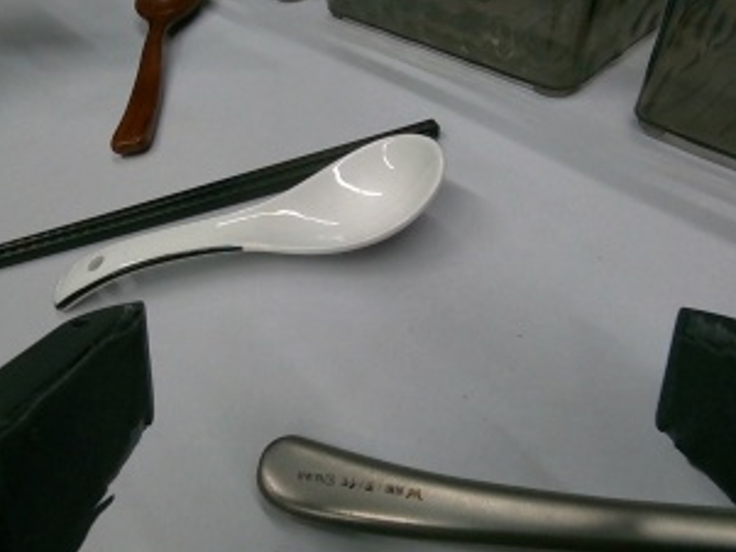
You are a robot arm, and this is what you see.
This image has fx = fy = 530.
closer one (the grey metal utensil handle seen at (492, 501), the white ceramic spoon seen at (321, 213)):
The grey metal utensil handle.
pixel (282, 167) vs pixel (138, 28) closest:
Pixel (282, 167).
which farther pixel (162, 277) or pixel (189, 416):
Pixel (162, 277).
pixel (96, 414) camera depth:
68mm.
